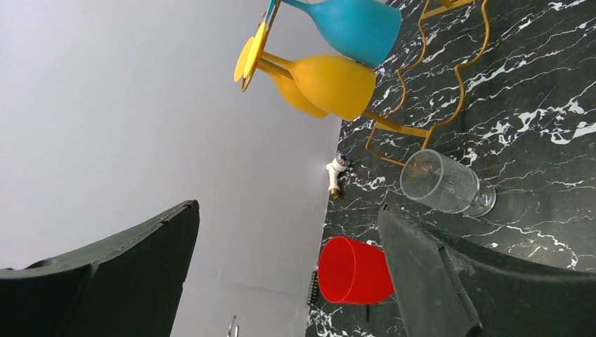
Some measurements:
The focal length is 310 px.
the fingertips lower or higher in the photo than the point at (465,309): higher
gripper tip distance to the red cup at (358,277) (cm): 24.6
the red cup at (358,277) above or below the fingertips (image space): below
